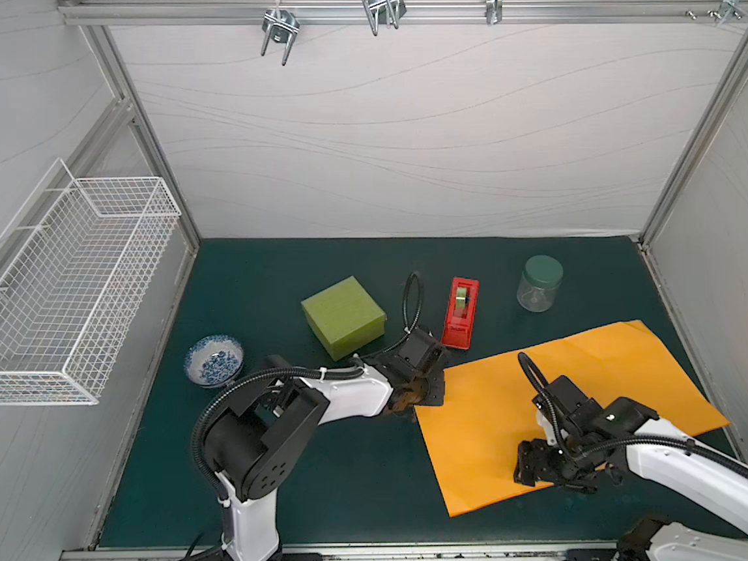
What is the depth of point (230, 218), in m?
1.237
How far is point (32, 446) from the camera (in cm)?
71.7
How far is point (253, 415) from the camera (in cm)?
52.7
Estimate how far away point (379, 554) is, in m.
0.781
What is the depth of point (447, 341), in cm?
102.1
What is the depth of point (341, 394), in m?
0.571
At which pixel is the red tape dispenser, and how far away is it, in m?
(459, 331), 0.993 m
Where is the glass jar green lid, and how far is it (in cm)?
(539, 278), 103.5 cm
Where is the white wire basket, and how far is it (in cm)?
(42, 315), 69.6 cm
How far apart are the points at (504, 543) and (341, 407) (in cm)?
42.2
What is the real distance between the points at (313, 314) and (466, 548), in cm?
52.2
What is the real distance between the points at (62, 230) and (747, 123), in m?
1.246
